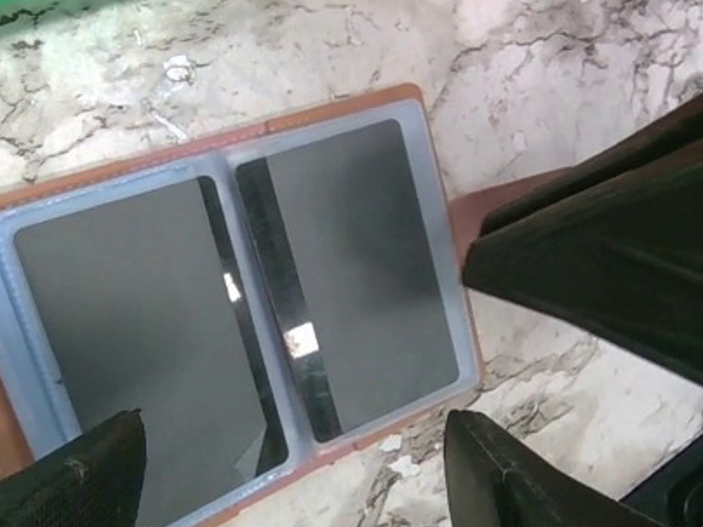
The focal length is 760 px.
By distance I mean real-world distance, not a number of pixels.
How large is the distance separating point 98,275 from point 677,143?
141 mm

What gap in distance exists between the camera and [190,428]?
0.650 ft

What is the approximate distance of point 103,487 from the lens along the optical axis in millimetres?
116

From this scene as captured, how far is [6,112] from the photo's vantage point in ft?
0.59

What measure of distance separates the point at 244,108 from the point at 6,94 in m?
0.06

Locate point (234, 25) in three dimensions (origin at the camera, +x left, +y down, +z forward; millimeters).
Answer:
(33, -65, 213)

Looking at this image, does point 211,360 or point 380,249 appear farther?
point 380,249

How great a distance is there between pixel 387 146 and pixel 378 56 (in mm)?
30

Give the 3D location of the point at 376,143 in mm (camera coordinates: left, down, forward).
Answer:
(-7, -36, 233)

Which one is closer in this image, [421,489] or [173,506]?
[173,506]

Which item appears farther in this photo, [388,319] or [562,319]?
[388,319]

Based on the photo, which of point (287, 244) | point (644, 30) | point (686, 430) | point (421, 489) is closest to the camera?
point (287, 244)

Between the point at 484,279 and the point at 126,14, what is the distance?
0.11 meters

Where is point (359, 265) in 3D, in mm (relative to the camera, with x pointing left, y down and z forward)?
(-2, 1, 229)

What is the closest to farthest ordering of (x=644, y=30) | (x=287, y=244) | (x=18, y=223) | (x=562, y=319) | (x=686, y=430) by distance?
(x=18, y=223), (x=562, y=319), (x=287, y=244), (x=644, y=30), (x=686, y=430)

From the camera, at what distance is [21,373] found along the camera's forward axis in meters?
0.17

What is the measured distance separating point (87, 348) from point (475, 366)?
0.13m

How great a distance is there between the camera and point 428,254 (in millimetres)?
244

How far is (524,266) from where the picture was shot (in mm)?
192

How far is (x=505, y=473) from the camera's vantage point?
0.10 meters

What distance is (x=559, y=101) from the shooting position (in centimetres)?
29.0

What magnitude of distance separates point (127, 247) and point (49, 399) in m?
0.04

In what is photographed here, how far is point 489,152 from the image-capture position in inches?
10.67
